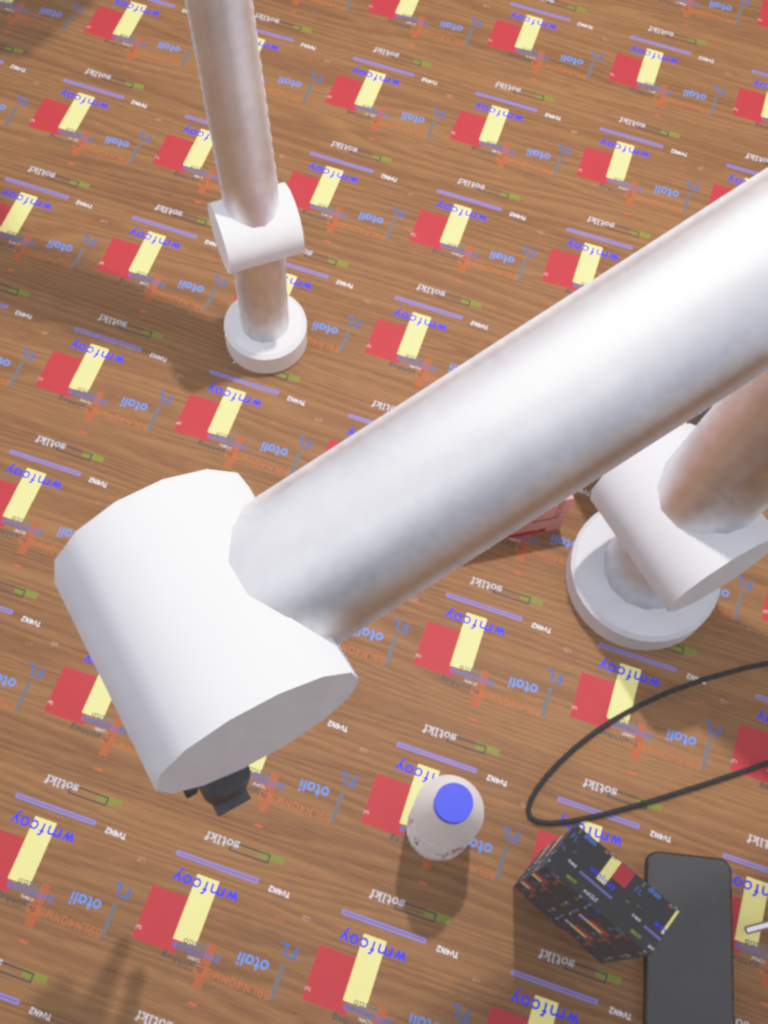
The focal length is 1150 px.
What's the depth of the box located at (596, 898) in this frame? ~83.5 centimeters
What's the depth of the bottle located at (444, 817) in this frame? ~87.7 centimeters
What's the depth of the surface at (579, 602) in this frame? ~107.2 centimeters
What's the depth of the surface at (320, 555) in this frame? ~52.2 centimeters
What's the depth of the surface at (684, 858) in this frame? ~99.8 centimeters
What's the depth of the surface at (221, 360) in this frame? ~118.5 centimeters
